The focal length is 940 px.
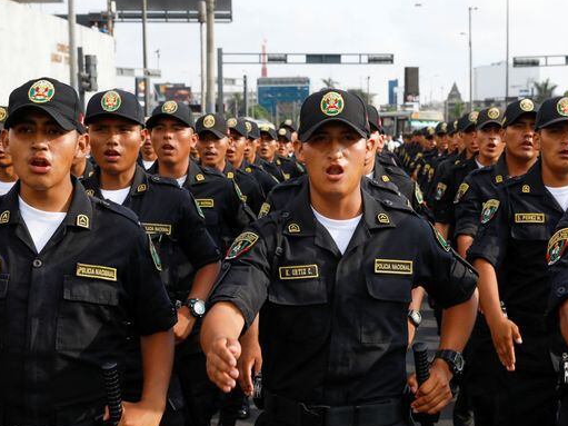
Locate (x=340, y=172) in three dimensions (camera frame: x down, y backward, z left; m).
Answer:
(-0.15, -3.55, -0.21)

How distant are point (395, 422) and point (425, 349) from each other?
13.7 inches

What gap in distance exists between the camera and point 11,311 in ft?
11.0

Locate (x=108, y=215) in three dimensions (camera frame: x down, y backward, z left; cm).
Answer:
(1, -363, 68)

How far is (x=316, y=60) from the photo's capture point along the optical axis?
55025mm

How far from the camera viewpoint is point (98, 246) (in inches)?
139

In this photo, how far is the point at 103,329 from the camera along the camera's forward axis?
3511mm

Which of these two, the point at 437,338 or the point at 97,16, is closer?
the point at 437,338

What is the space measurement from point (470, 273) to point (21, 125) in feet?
5.99

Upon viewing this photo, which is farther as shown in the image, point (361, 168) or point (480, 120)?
point (480, 120)

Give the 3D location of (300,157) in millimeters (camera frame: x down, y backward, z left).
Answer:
(-229, -3871, -69)

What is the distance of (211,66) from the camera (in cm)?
2149

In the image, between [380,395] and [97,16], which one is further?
[97,16]

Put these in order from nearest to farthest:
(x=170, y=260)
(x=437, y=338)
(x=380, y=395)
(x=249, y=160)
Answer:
(x=380, y=395) → (x=170, y=260) → (x=437, y=338) → (x=249, y=160)

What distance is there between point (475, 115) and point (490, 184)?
174 inches

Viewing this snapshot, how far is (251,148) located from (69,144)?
31.4ft

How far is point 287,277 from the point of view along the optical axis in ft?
11.6

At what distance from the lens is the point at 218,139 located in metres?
8.91

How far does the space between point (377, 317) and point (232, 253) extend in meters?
0.60

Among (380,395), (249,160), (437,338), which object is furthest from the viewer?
(249,160)

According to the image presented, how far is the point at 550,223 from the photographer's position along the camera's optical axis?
17.9ft

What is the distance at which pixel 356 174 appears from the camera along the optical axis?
3.60 meters

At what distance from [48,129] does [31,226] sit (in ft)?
1.20
